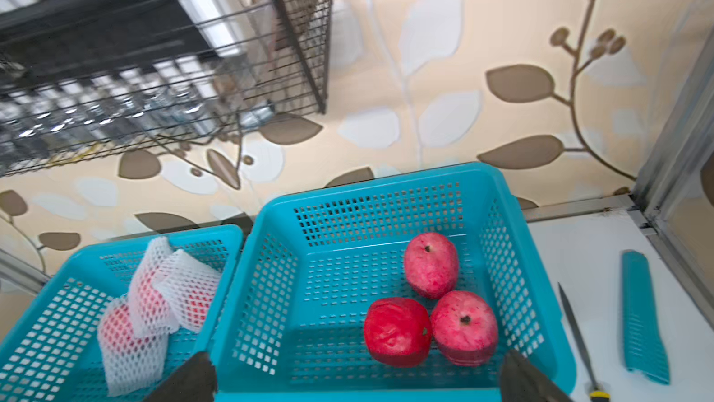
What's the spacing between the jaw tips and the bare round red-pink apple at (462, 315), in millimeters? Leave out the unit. 262
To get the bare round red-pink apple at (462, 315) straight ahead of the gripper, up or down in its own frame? down
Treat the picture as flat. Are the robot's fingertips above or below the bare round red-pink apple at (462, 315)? below
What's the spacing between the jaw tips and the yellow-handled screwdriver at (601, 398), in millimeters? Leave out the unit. 343
